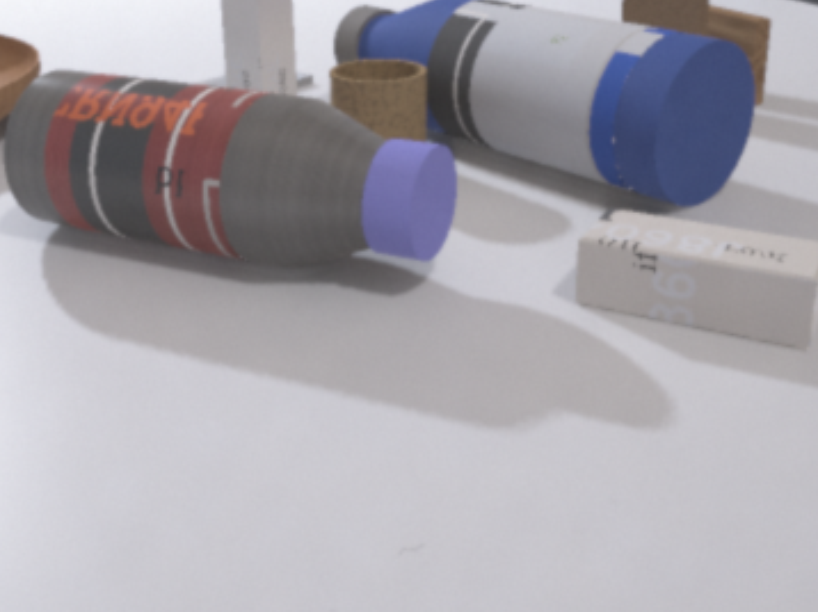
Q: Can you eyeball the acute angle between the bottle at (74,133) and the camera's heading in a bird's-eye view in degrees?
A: 65
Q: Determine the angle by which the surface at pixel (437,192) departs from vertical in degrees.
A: 0
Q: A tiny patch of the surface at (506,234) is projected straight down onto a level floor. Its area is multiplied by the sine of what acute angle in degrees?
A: 90
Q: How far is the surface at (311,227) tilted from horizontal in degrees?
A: 77
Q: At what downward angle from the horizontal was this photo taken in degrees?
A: 26
